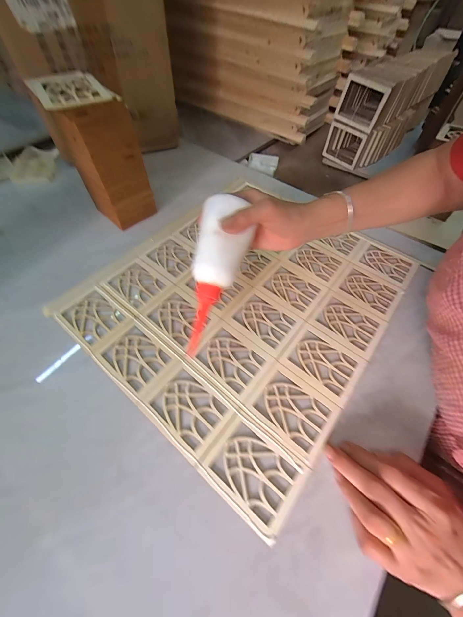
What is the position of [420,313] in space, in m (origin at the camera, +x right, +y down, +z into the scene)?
(0.263, 0.007, 0.340)

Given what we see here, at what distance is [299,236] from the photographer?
29.7 centimetres

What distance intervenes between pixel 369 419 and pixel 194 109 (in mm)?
869

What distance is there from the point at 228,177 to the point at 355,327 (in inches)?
16.03

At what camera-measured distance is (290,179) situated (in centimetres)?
56.7

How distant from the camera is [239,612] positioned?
18.9cm

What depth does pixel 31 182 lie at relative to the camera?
498mm

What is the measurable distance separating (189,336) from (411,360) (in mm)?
282

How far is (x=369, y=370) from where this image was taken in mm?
294

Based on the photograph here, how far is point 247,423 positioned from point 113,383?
0.156 meters

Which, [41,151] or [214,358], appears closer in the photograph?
[214,358]

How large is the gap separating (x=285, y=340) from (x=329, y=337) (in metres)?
0.058

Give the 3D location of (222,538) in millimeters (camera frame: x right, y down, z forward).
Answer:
(-8, 201, 213)

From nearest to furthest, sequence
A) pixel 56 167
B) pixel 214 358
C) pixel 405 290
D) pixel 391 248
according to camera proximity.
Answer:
pixel 214 358 → pixel 405 290 → pixel 391 248 → pixel 56 167

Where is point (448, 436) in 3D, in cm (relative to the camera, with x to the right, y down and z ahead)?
(23.6, 13.9, 26.5)

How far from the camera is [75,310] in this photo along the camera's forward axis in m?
0.328

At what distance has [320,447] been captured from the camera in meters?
0.247

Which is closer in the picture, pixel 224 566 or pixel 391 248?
pixel 224 566

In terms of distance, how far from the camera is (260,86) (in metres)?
0.575

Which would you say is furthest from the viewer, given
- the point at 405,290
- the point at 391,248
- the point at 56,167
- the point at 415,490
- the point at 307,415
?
the point at 56,167

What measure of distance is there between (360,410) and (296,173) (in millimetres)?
531

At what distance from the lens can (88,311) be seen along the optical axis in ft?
1.077

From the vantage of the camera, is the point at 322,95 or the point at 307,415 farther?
the point at 322,95
